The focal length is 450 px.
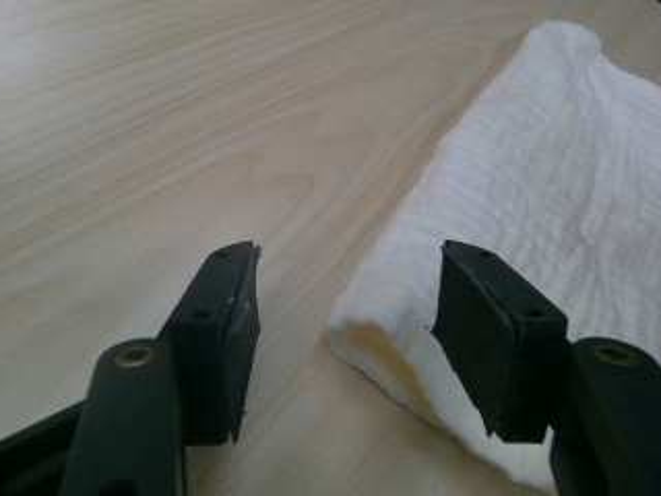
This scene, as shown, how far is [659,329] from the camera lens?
0.174 meters

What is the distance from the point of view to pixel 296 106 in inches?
7.30

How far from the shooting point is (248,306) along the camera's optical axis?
89mm

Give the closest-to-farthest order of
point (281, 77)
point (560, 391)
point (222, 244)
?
point (560, 391)
point (222, 244)
point (281, 77)

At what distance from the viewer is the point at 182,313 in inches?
2.84

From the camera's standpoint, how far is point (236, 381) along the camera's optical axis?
0.256ft

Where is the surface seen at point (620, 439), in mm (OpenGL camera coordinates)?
(32, -21, -51)

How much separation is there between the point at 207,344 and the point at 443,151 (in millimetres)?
144

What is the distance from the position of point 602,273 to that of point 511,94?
0.095 m

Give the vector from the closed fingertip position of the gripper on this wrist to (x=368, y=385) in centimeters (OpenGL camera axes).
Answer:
(0.8, -3.3, -1.9)

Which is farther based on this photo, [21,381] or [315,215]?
[315,215]

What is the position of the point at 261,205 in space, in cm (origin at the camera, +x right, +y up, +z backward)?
(-2.4, 1.5, -15.4)

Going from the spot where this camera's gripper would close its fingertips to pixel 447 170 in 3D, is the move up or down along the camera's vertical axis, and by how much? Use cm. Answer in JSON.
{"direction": "up", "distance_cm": 3.8}

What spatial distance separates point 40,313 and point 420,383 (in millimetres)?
98

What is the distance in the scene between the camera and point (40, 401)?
102 millimetres

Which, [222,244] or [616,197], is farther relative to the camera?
[616,197]

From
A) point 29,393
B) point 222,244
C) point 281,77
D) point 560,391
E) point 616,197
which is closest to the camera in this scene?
point 560,391

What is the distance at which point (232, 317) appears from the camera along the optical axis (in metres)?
0.076

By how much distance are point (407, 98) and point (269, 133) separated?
0.077m

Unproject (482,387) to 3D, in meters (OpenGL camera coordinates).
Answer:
(0.026, -0.024, -0.079)

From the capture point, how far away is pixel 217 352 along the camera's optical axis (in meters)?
0.070

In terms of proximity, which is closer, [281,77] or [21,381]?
[21,381]

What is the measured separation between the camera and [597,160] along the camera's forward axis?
0.223 meters

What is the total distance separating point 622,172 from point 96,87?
23.6cm

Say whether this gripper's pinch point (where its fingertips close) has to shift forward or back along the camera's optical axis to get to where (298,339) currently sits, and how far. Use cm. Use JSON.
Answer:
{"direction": "forward", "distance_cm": 1.9}

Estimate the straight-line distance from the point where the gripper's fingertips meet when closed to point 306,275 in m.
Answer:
0.033
